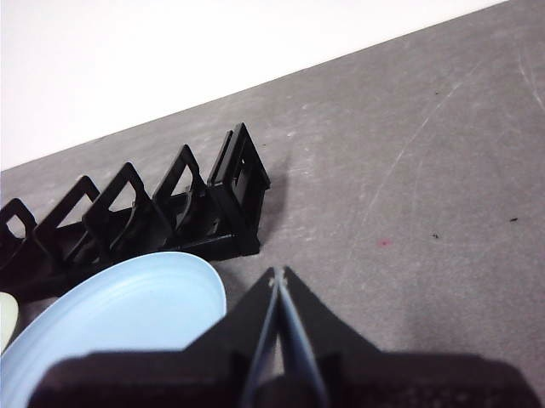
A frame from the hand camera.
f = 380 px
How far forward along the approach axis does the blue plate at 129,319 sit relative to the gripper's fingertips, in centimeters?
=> 14.9 cm
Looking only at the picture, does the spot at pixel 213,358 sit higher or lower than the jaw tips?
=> lower
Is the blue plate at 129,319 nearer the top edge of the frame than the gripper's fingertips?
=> no
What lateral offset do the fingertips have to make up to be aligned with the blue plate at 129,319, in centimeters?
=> 12.5 cm left
